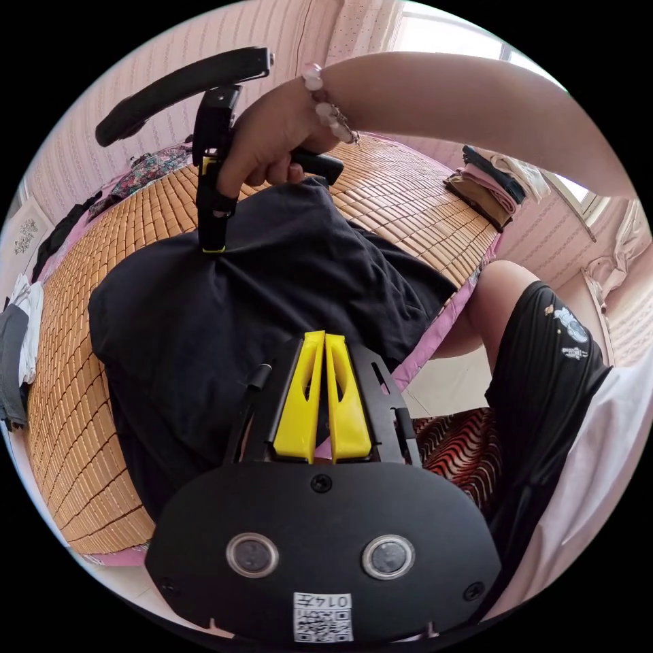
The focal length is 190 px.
Which one's further back, point (x=371, y=179) or point (x=426, y=331)? Use a full sentence. -> In terms of distance to the camera, between point (x=371, y=179) and point (x=426, y=331) the larger belongs to point (x=371, y=179).
Which object has the greater depth, point (x=437, y=313) or point (x=183, y=279)? Use a full sentence. -> Measured from the camera, the farther of point (x=437, y=313) and point (x=183, y=279) is point (x=437, y=313).
Estimate the distance from the camera to point (x=188, y=239). (Unit: centimetres) Use a full sentence. -> Seen from the camera, point (x=188, y=239) lies at a depth of 18.2 cm.
Give me the depth of point (x=349, y=232). (Unit: centimetres) Tell me briefly. -> The depth of point (x=349, y=232) is 19.6 cm.
How far does the camera sit from point (x=288, y=236), in centimetres? Tell me briefly. -> The range from the camera to point (x=288, y=236) is 18.5 cm.
